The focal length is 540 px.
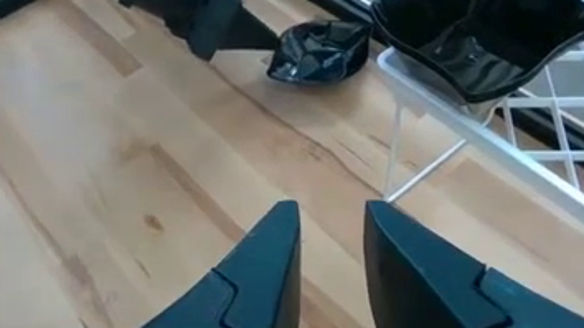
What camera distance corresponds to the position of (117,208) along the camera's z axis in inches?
17.66

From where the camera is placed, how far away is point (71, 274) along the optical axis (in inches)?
16.41

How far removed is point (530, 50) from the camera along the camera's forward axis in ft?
0.97

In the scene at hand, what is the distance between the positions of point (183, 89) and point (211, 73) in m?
0.03

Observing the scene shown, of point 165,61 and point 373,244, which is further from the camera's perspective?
point 165,61

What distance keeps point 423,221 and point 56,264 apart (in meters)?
0.29

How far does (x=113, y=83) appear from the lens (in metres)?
0.54

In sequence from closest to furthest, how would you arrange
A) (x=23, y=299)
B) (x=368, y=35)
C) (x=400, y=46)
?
(x=400, y=46) → (x=23, y=299) → (x=368, y=35)

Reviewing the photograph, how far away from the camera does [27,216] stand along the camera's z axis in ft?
1.48

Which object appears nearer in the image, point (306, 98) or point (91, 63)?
point (306, 98)

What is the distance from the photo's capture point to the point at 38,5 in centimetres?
62.9

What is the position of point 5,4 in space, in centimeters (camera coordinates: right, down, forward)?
(-33.5, -18.7, 61.8)

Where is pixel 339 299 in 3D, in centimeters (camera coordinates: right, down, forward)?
(3.3, 9.5, 38.4)

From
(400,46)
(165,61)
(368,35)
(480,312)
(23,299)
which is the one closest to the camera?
(480,312)

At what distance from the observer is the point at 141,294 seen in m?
0.40

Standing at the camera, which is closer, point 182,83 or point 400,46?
point 400,46

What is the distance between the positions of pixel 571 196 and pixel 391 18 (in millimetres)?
127

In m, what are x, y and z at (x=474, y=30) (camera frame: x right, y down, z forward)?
(0.109, -0.080, 0.317)

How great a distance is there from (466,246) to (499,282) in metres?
0.34

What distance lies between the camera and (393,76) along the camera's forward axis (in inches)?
11.66

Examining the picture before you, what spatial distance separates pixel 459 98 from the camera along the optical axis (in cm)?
27.3

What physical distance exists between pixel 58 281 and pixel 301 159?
0.700 ft

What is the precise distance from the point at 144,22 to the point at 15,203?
24.2 cm
